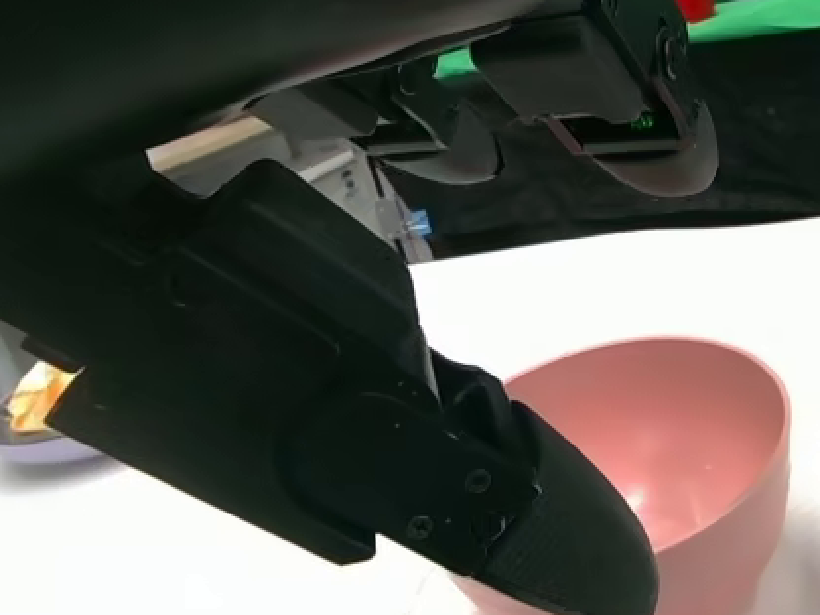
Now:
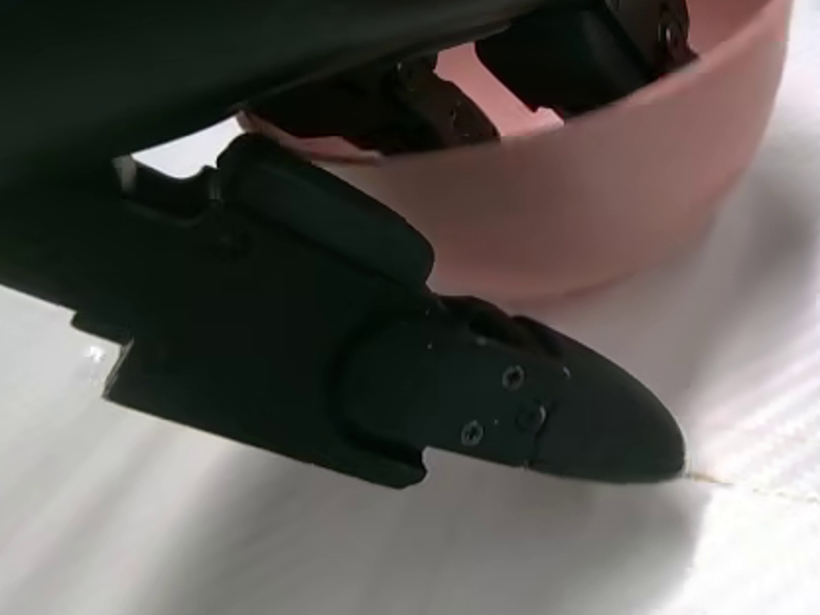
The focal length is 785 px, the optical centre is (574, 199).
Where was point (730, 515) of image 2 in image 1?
out of view
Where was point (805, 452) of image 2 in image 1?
out of view
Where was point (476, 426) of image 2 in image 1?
on the gripper
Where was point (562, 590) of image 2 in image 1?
out of view
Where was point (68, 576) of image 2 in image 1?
out of view
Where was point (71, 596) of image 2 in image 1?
out of view
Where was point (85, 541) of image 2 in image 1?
out of view
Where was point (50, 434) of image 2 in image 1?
out of view
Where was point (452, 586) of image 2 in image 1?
out of view
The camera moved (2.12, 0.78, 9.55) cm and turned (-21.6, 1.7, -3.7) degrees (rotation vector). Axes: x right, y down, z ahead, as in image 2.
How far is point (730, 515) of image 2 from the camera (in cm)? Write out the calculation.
Same point in image 1: out of view, so can't triangulate
Depth ≈ 13.0 cm
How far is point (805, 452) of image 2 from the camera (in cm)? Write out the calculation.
Same point in image 1: out of view, so can't triangulate
Depth ≈ 13.6 cm
